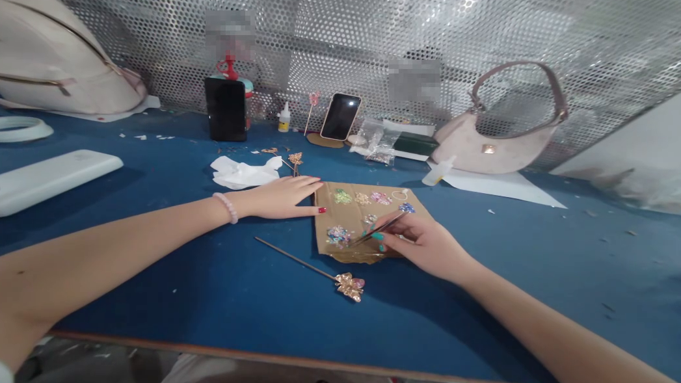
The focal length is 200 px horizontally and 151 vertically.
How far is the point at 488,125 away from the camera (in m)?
0.607

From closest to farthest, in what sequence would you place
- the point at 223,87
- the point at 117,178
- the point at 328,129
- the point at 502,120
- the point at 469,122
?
the point at 117,178 < the point at 223,87 < the point at 469,122 < the point at 502,120 < the point at 328,129

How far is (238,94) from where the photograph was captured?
0.394 metres

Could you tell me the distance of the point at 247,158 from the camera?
39.9 centimetres

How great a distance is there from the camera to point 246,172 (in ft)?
1.051

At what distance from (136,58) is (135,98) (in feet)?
6.779

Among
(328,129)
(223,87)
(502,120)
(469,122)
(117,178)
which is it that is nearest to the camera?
(117,178)

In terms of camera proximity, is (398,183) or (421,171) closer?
(398,183)

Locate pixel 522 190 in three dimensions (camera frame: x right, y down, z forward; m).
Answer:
(0.447, -0.006, 0.587)

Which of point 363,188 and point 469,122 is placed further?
point 469,122

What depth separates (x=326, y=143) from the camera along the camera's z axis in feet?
1.773

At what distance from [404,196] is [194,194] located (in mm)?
364

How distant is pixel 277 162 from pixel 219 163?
0.102m

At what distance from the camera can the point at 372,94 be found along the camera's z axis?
1.258m

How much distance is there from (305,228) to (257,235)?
2.58 inches

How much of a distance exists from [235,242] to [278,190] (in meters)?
0.108

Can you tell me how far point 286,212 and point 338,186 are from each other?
0.137 meters

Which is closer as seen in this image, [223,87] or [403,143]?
[223,87]

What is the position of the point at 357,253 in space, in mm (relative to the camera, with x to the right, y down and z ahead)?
(19, 101, 267)

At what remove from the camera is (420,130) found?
56.1 centimetres

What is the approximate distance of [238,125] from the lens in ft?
1.387

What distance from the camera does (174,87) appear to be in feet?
5.135

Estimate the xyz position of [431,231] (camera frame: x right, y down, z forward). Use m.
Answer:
(0.094, 0.055, 0.240)
